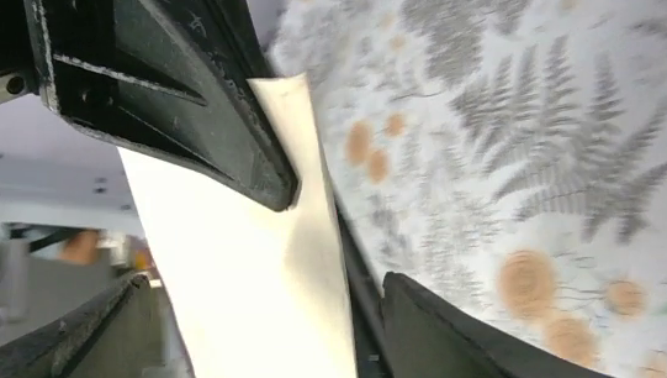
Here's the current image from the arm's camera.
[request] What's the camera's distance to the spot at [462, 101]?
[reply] 379 mm
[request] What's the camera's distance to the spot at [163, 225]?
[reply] 193 mm
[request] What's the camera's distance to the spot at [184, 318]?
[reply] 207 mm
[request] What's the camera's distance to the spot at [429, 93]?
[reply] 410 mm
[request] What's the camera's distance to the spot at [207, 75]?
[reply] 138 mm
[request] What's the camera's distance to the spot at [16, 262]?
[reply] 818 mm
